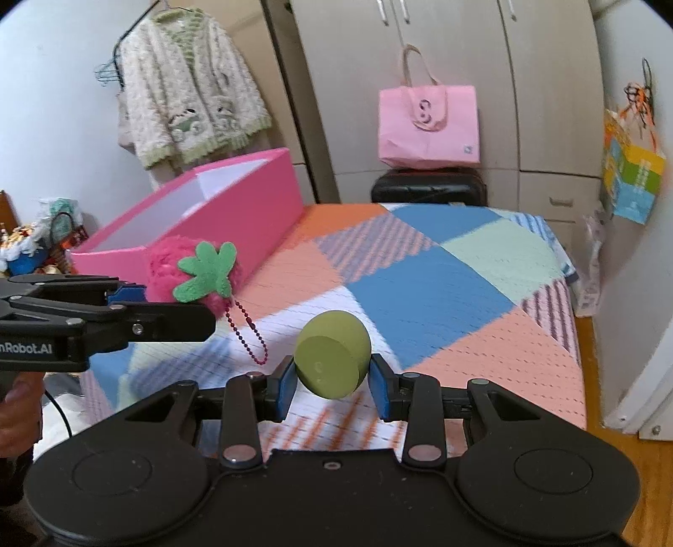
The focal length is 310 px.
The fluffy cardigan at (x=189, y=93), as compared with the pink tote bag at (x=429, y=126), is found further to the left in the image.
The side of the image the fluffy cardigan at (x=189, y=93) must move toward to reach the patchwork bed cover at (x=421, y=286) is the right.
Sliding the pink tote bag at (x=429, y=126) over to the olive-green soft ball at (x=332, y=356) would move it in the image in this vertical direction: down.
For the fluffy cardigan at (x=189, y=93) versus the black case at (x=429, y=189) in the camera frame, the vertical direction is up.
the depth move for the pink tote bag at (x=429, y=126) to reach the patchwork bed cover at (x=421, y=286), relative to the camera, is closer
